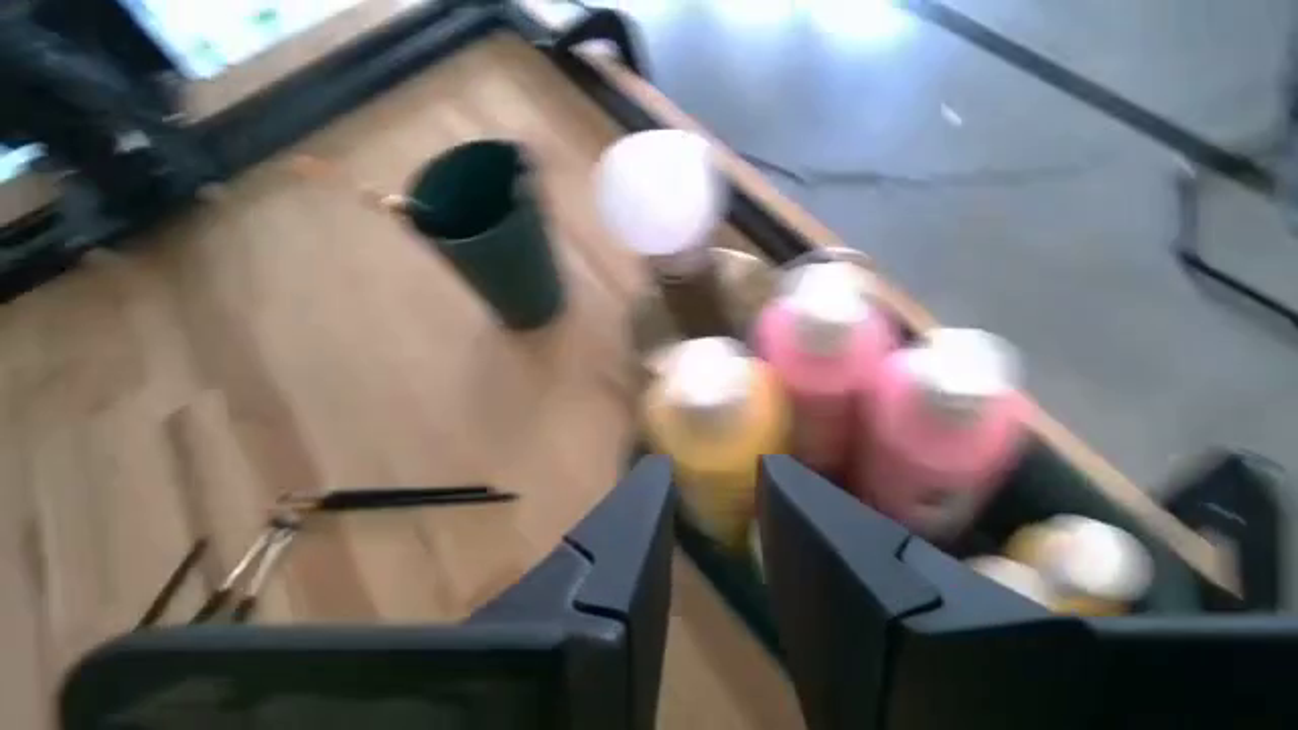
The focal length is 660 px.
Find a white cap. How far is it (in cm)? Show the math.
Pixel: (660, 185)
Edges: (638, 134), (684, 253)
Span in the image = sqrt((684 - 638)^2 + (253 - 134)^2) = 128 px
Real span ≈ 5.8 cm
Depth = focal length * real span / span in the image = 660 * 5.8 / 128 = 29.9 cm
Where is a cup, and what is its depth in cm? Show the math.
Pixel: (471, 195)
Edges: (438, 157), (562, 290)
Span in the image = sqrt((562 - 438)^2 + (290 - 157)^2) = 182 px
Real span ≈ 10.9 cm
Depth = focal length * real span / span in the image = 660 * 10.9 / 182 = 39.5 cm
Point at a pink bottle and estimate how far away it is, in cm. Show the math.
Pixel: (948, 406)
Edges: (869, 406), (1017, 455)
Span in the image = sqrt((1017 - 869)^2 + (455 - 406)^2) = 156 px
Real span ≈ 5.0 cm
Depth = focal length * real span / span in the image = 660 * 5.0 / 156 = 21.2 cm
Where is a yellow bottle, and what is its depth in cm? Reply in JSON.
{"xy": [714, 398], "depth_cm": 21.2}
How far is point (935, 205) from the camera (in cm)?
150.3
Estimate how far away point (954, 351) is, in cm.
20.6
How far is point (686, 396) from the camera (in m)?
0.215
